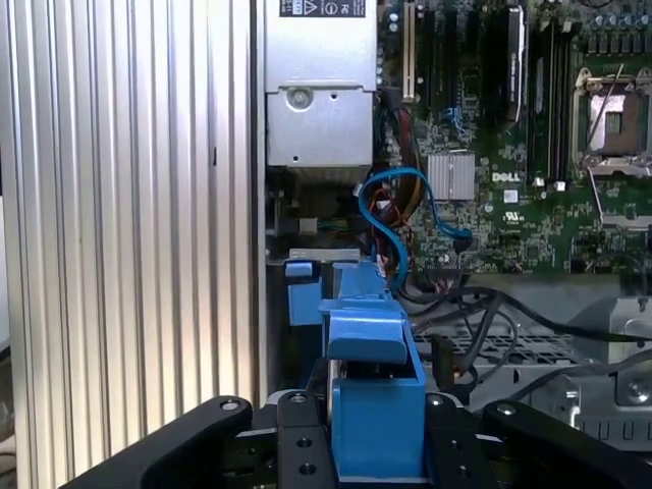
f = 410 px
Which object has the greater depth, the blue carrier seen at (372, 408) or the surface at (423, 115)?
Options: the blue carrier seen at (372, 408) | the surface at (423, 115)
Answer: the surface at (423, 115)
In this picture, how far from the camera is the surface at (150, 216)?
Options: 2.7 inches | 8.8 inches | 16.1 inches | 4.9 inches
Answer: 16.1 inches
Give me the depth of the surface at (20, 196).
Options: 49.8 inches | 28.5 inches | 16.3 inches | 87.0 inches
Answer: 16.3 inches
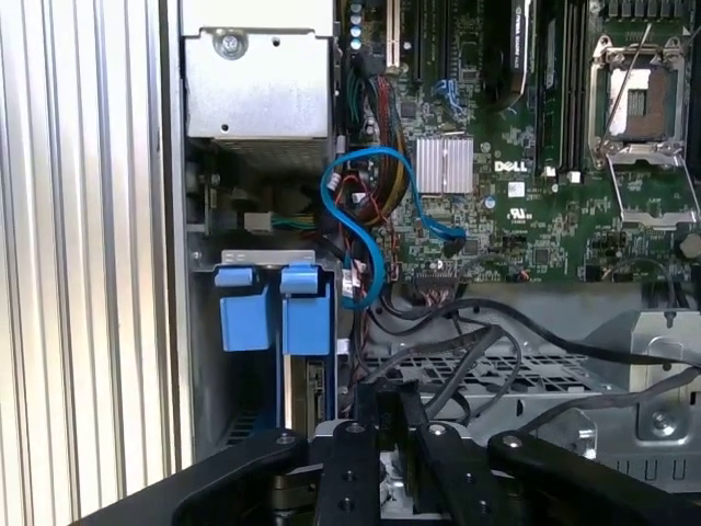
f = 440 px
Which object has the greater depth, the surface at (348, 373) or the disk seen at (315, 385)?
Options: the surface at (348, 373) | the disk seen at (315, 385)
Answer: the surface at (348, 373)
In this picture, how far from the camera is the surface at (452, 21)?
Options: 13.0 inches | 26.2 inches | 6.5 inches
Answer: 13.0 inches
Give me the depth of the surface at (162, 305).
Options: 24.9 inches | 8.3 inches | 14.3 inches
Answer: 14.3 inches
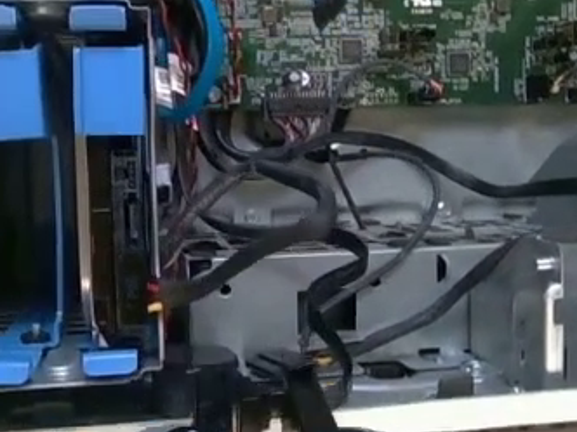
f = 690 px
In this picture, how far from the camera is the disk seen at (119, 216)?
Options: 4.2 inches | 2.2 inches | 8.1 inches
Answer: 8.1 inches
Give me the depth of the surface at (395, 188).
Options: 7.1 inches | 32.0 inches | 15.1 inches | 3.3 inches
Answer: 15.1 inches
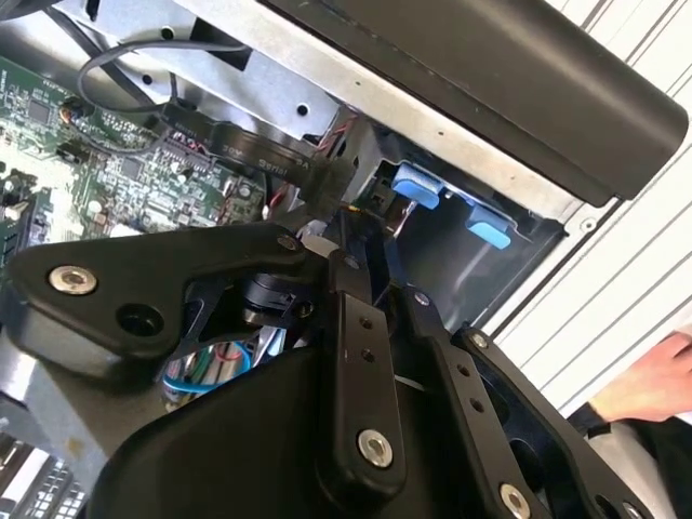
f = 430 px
In this picture, how far from the camera is the surface at (35, 170)?
Options: 17.5 inches | 11.1 inches
Answer: 11.1 inches
Give me the depth of the black plug seen at (324, 183).
Options: 7.1 inches | 23.6 inches | 13.0 inches | 3.9 inches
Answer: 3.9 inches
